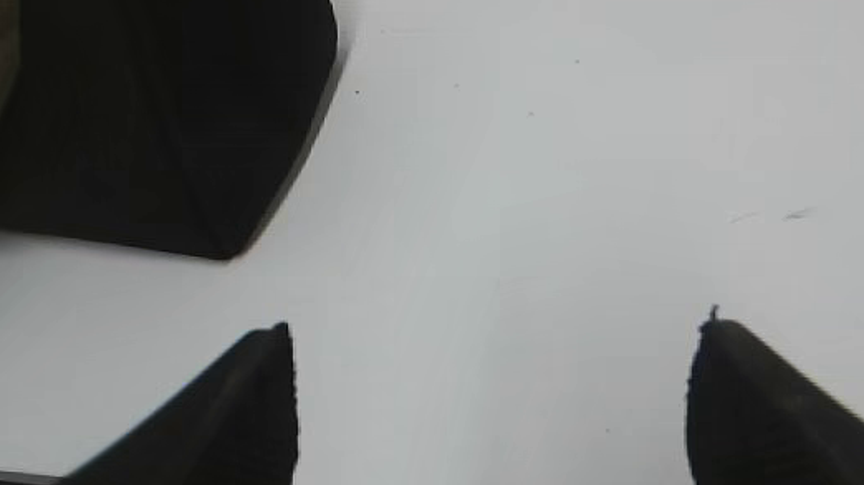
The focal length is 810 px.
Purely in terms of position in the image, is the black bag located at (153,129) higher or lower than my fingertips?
higher
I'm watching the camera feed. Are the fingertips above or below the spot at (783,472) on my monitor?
above
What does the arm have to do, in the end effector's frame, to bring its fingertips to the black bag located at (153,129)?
left: 133 mm; down: 29 mm; forward: 216 mm
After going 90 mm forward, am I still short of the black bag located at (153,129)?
yes
